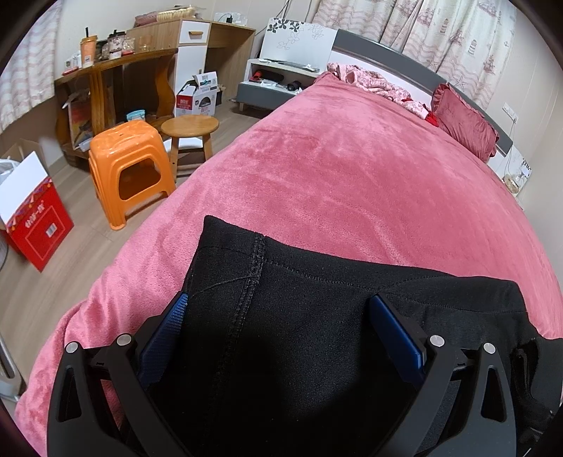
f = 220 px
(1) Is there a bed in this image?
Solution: yes
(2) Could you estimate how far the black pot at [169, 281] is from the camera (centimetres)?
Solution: No black pot in view, so I can't say.
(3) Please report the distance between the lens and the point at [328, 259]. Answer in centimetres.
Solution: 13.1 centimeters
